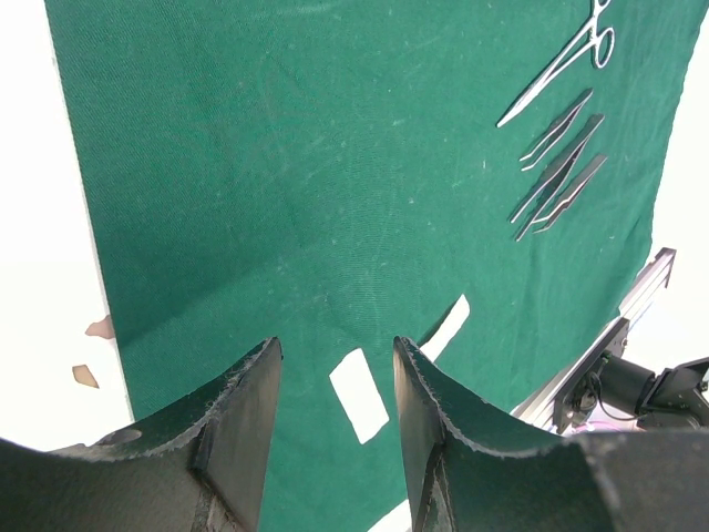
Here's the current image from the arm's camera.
[request] Given the spot at (x=579, y=67) and the spot at (x=184, y=253), return the one closer to the camera.
[reply] the spot at (x=184, y=253)
[request] I want the depth gap: how far behind the spot at (x=80, y=49) is the spot at (x=320, y=397), in centimetres?
[reply] 11.0 centimeters
[request] hey which is further back, the spot at (x=156, y=223) or the spot at (x=414, y=204)
[reply] the spot at (x=414, y=204)
[request] What distance separates the spot at (x=80, y=49) from the spot at (x=579, y=67), in centimetres?
[reply] 32.3 centimeters
